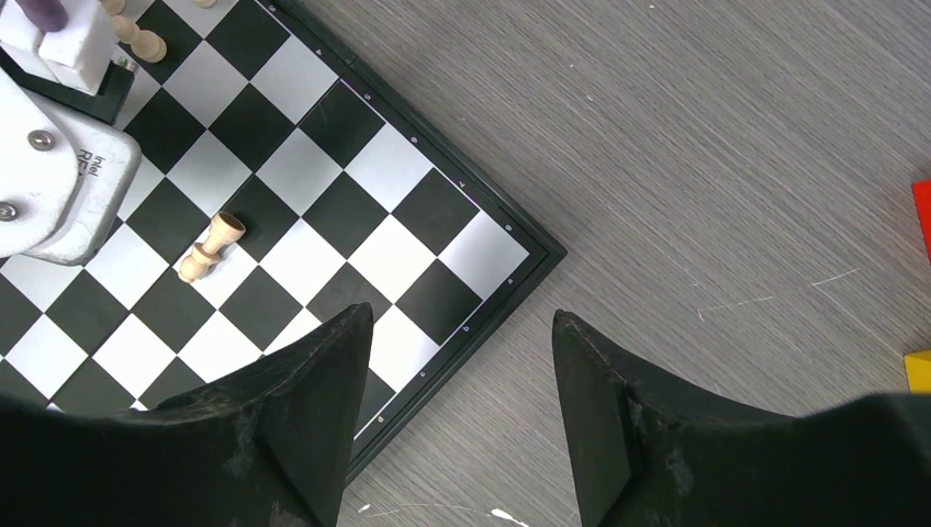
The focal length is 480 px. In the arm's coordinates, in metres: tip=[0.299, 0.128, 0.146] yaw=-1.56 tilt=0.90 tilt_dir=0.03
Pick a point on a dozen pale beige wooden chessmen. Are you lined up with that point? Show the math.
Dozen pale beige wooden chessmen: pixel (227, 230)
Spot straight below the gripper: (466, 298)
Offset right in the image: about -0.127 m
Offset up in the image: about 0.036 m
Image right, in the arm's axes = (cos(yaw), sin(yaw)) = (cos(-1.56), sin(-1.56)) = (0.011, -1.000)
Image up, in the arm's axes = (-sin(yaw), cos(yaw)) = (1.000, 0.011)
Move = offset right * image right + offset up * image up = -0.127 * (0.011, -1.000) + 0.036 * (1.000, 0.011) = (0.035, 0.127) m
Target = tip + move = (0.299, 0.128) + (0.035, 0.127) = (0.334, 0.255) m
Length of the move = sqrt(0.035^2 + 0.127^2) = 0.132 m
Lined up (within 0.02 m)? 0.132 >= 0.02, so no
